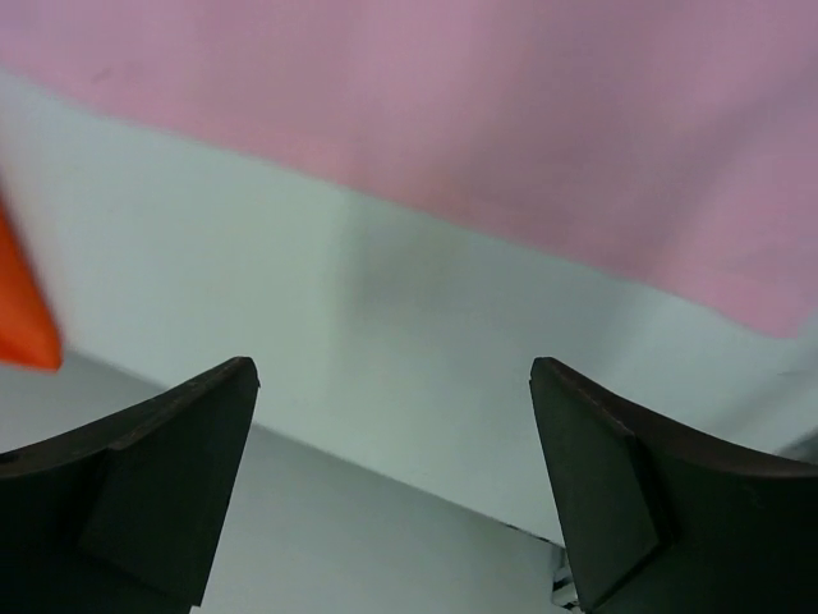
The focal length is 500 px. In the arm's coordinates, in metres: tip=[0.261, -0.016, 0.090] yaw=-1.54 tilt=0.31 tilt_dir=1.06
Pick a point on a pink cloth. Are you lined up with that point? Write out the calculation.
Pink cloth: at (629, 137)
Going straight down, the gripper lands at: (456, 212)
Error right in the picture ≈ 0.061 m
Error up in the picture ≈ 0.040 m
Picture right, in the arm's axes = (cos(yaw), sin(yaw)) = (cos(-1.54), sin(-1.54)) = (0.031, -1.000)
Picture up, in the arm's axes = (-sin(yaw), cos(yaw)) = (1.000, 0.031)
Move = error right × picture right + error up × picture up = 0.061 × (0.031, -1.000) + 0.040 × (1.000, 0.031) = (0.042, -0.060) m
Goal = tip + move = (0.261, -0.016) + (0.042, -0.060) = (0.303, -0.076) m
Distance to move = √(0.042² + (-0.060)²) = 0.073 m
Lined up (within 0.02 m)? 0.073 ≥ 0.02, so no
